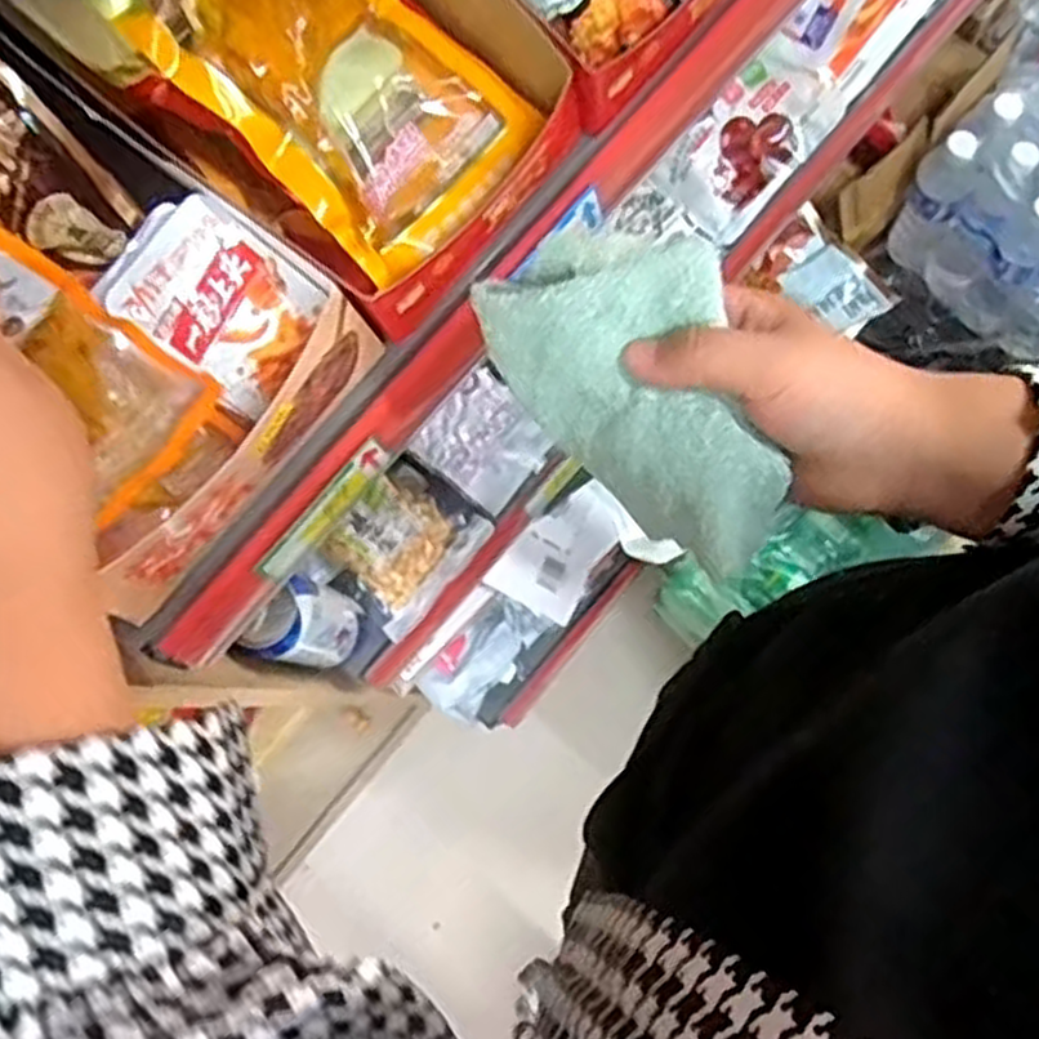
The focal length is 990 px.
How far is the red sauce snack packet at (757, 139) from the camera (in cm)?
90.1
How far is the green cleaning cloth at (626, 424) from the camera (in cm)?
39.4
